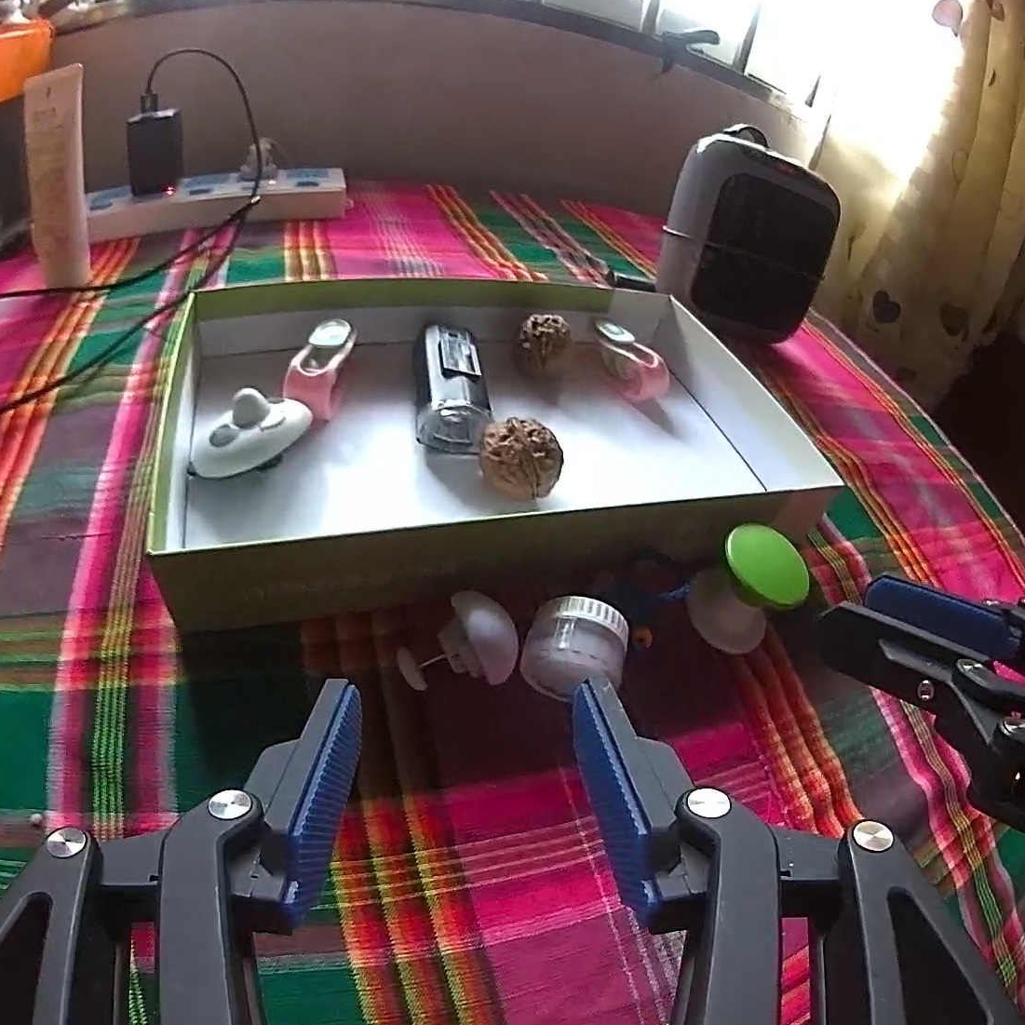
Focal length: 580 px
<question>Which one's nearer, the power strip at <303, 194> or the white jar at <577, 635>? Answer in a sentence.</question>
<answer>Of the power strip at <303, 194> and the white jar at <577, 635>, the lower depth value goes to the white jar.</answer>
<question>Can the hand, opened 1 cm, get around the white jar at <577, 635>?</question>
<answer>no</answer>
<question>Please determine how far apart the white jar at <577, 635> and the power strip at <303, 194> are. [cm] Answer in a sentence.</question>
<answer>The estimated distance from the power strip at <303, 194> to the white jar at <577, 635> is 37.9 cm.</answer>
